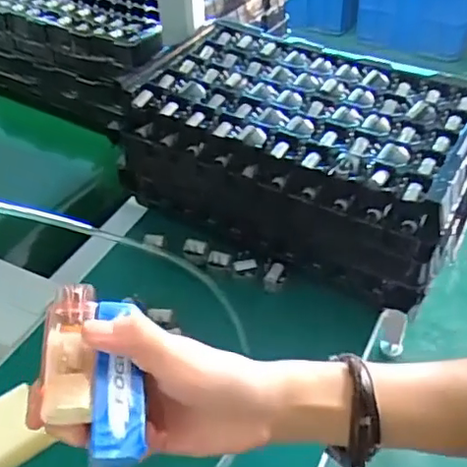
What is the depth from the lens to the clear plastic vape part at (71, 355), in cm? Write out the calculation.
Edge pixels: (73, 284), (64, 426)
Physical size parallel to the image plane ≈ 7.1 cm
Size in the image = √((73 - 64)² + (426 - 284)²) = 142 px
Focal length ≈ 570 px
Distance = focal length × physical size / size in the image = 570 × 7.1 / 142 = 28.5 cm
